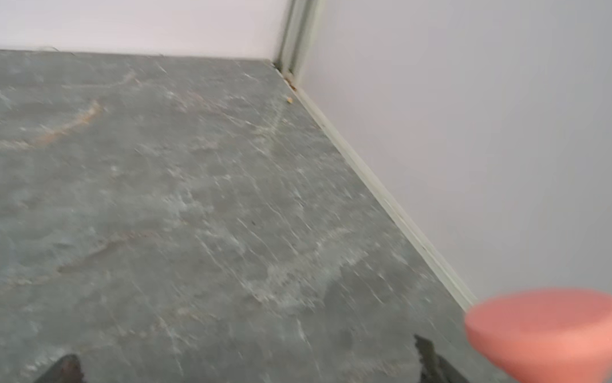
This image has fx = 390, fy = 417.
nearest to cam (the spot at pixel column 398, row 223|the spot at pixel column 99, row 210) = spot at pixel column 99, row 210
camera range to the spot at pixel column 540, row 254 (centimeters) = 31
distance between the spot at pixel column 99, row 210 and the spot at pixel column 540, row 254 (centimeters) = 31
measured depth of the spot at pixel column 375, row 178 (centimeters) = 38
